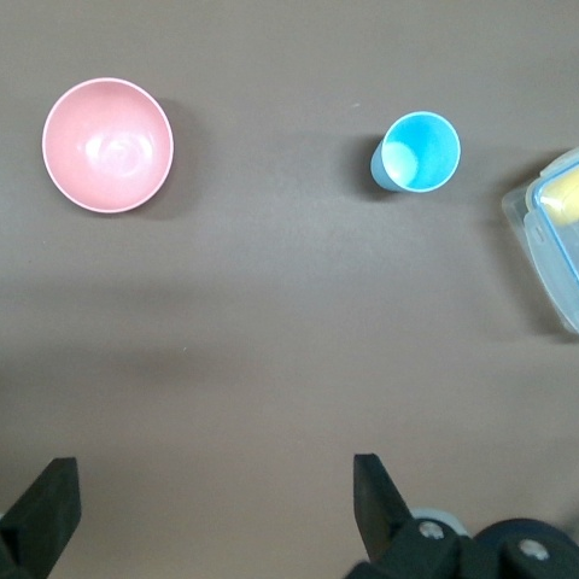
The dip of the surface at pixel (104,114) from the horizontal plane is 35°.
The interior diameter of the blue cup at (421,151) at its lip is 6.8 cm.
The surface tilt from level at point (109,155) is 7°.
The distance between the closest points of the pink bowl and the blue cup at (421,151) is 20.8 cm.
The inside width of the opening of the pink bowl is 12.4 cm.
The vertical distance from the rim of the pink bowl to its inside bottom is 3.9 cm.
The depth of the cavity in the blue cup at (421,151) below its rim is 7.2 cm.
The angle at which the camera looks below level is 82°.
